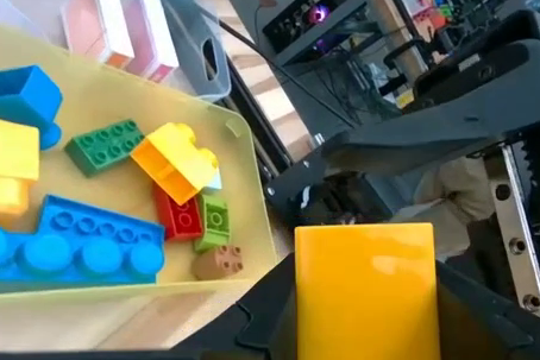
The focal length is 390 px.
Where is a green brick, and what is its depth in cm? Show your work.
Position in the image: (100, 149)
Opposite edges: (73, 161), (138, 129)
Size in pixels = sqrt((138 - 73)**2 + (161 - 129)**2) = 72 px
True size ~ 6.3 cm
Depth = focal length * true size / size in pixels = 390 * 6.3 / 72 = 34.1 cm
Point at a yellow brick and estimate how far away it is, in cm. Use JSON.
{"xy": [366, 279], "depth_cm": 8.6}
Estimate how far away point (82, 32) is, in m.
0.343
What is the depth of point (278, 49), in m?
2.182
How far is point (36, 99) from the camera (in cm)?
26.1
